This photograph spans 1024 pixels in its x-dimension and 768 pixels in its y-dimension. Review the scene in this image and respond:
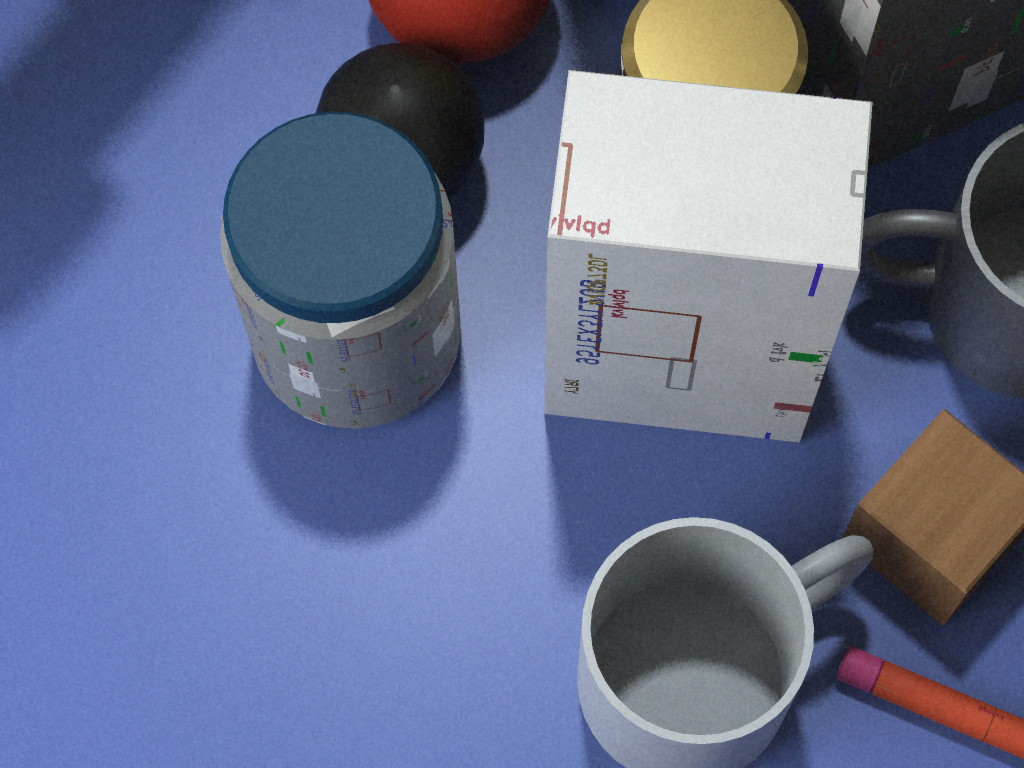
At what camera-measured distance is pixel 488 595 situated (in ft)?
2.79

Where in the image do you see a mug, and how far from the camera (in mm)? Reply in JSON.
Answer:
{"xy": [959, 273], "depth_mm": 830}

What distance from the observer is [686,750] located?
76.5 centimetres

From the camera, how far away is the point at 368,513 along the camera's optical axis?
2.833 ft

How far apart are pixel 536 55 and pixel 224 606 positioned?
26.2cm

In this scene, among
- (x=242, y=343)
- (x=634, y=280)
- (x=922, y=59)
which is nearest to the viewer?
(x=634, y=280)

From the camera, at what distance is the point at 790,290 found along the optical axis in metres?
0.73

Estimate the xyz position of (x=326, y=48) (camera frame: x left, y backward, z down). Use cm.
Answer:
(7.7, -93.3, -13.9)

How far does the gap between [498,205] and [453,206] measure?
1.8 cm

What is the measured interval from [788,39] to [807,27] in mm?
60

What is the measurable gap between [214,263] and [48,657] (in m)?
0.17

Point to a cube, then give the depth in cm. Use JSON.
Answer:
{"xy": [942, 516], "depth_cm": 81.0}

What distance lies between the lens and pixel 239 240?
771 millimetres

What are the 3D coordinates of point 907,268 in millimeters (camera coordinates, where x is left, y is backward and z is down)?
(-153, -870, -45)

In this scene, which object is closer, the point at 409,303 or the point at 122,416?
the point at 409,303

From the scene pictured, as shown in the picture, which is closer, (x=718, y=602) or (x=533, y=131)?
(x=718, y=602)

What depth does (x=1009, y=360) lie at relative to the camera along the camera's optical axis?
84.7 centimetres

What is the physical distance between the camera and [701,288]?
0.74m

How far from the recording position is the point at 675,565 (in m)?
0.83
